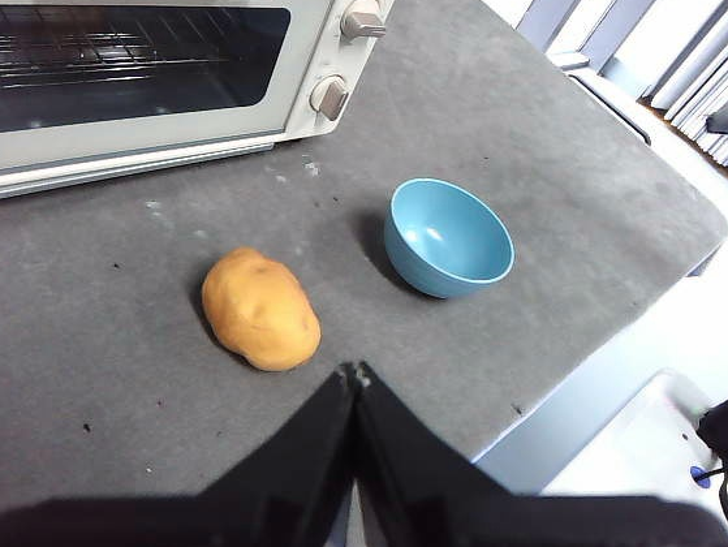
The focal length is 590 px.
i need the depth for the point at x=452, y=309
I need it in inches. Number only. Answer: 21.1
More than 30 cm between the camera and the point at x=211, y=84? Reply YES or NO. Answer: YES
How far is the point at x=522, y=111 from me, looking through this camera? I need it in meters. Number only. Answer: 0.850
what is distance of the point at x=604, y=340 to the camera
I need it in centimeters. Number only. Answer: 59.3
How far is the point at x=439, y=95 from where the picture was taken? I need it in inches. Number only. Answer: 30.8
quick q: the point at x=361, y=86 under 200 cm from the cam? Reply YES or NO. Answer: YES
